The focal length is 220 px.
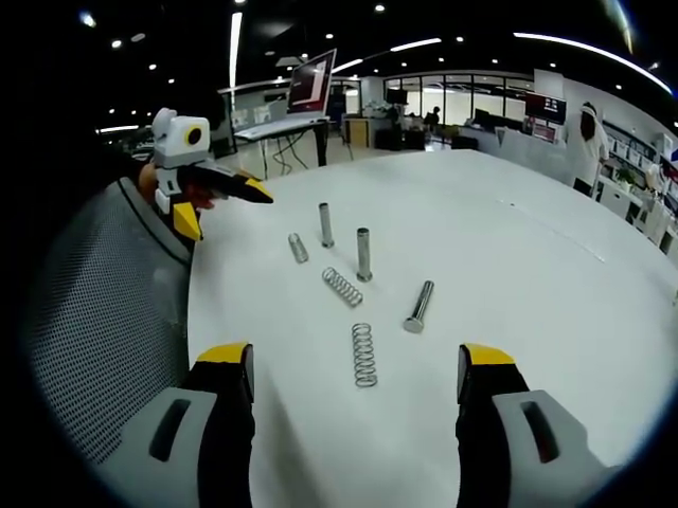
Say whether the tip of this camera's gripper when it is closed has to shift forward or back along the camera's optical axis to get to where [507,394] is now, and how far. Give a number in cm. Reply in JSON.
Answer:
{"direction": "back", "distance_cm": 7.4}

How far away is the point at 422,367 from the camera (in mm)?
152

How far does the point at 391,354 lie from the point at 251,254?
0.231m

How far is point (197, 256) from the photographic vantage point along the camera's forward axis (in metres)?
0.305

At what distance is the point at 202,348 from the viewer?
0.171 m

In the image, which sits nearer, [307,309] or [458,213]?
[307,309]

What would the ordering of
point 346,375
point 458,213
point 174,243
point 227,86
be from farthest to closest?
point 227,86
point 458,213
point 174,243
point 346,375

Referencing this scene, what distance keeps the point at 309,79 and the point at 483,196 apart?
0.710 m

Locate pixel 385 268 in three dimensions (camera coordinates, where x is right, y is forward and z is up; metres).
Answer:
(0.043, 0.258, -0.019)

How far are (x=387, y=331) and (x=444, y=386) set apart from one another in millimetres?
71

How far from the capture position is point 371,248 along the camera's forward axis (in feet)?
0.961

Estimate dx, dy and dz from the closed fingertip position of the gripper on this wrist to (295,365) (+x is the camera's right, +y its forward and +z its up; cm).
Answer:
(-4.7, 3.6, -3.0)

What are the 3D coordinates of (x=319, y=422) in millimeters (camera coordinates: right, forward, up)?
(-20, 121, -118)

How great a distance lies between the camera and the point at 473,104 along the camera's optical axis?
380.0 centimetres

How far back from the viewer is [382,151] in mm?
4244

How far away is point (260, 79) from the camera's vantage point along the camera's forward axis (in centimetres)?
436.1

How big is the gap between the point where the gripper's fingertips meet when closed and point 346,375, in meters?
0.044

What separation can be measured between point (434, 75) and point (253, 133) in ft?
20.248

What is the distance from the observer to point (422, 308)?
190mm

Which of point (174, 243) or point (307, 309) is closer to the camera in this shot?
point (307, 309)

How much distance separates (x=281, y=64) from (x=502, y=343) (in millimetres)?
6107

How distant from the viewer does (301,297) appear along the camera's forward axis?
0.743 ft

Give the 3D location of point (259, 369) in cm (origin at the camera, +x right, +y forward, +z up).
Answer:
(-7.3, 15.7, -9.8)

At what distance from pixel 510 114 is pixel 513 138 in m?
4.263

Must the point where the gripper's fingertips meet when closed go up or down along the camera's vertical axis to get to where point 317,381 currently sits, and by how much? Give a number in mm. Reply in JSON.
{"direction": "down", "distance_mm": 37}

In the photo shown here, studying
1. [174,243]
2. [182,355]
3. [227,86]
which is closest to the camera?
[182,355]
